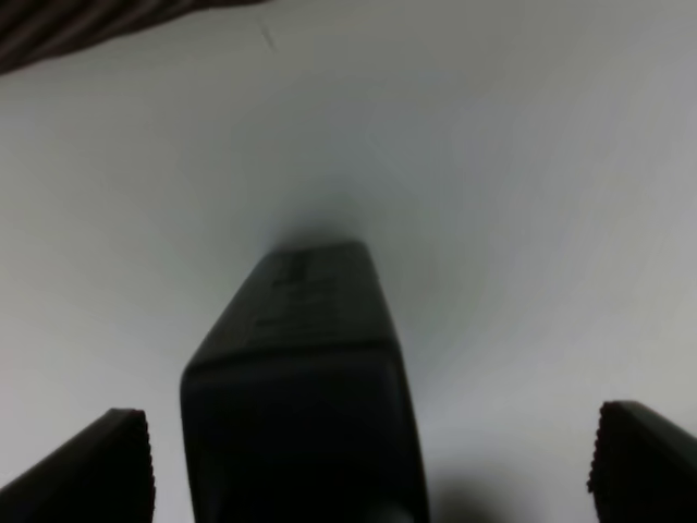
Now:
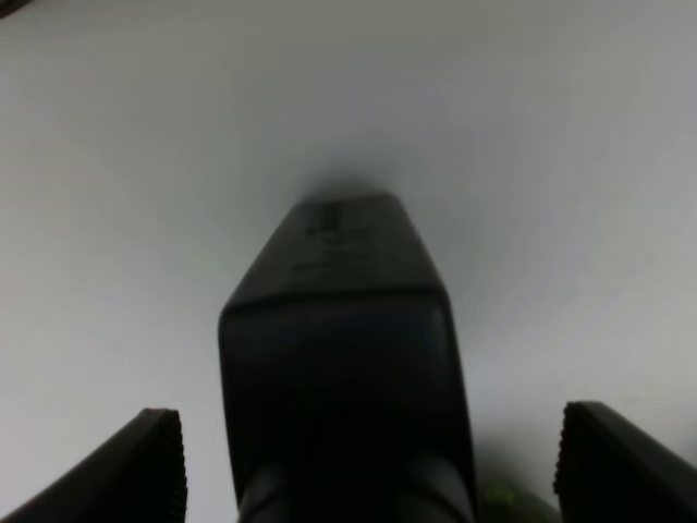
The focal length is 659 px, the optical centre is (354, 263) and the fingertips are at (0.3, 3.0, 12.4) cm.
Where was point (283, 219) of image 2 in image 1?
[253, 269]
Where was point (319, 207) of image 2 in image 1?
[289, 256]
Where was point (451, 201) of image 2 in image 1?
[420, 246]
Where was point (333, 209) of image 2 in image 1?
[302, 259]
